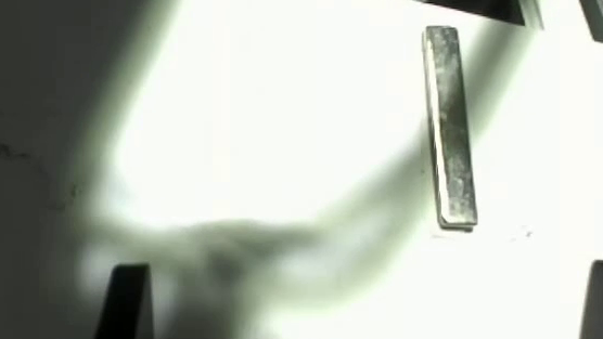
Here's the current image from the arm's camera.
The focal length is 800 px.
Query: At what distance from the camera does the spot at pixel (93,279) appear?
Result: Somewhere near 0.188 metres.
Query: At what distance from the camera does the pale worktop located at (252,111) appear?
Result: Somewhere near 0.214 metres.
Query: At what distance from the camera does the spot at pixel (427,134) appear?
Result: Somewhere near 0.220 metres.
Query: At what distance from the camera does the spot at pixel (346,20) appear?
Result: Somewhere near 0.231 metres.
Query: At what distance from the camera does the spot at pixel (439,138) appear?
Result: Somewhere near 0.219 metres.
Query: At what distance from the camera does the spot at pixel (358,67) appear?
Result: Somewhere near 0.225 metres.
